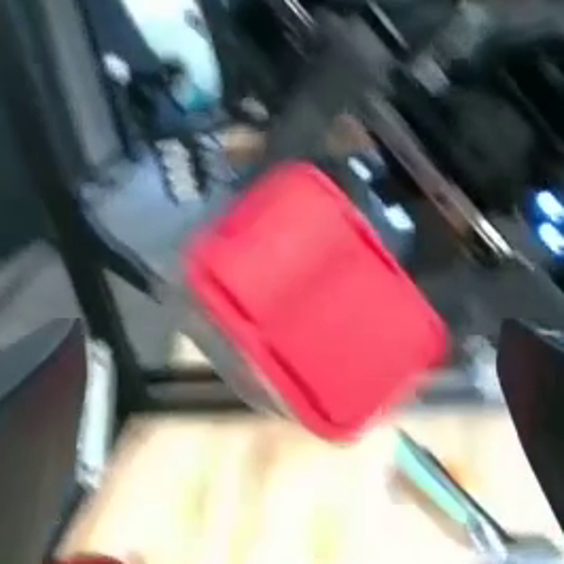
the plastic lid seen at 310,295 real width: 4.5 centimeters
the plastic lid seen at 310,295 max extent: 6.4 centimeters
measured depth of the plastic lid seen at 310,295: 17.4 centimeters
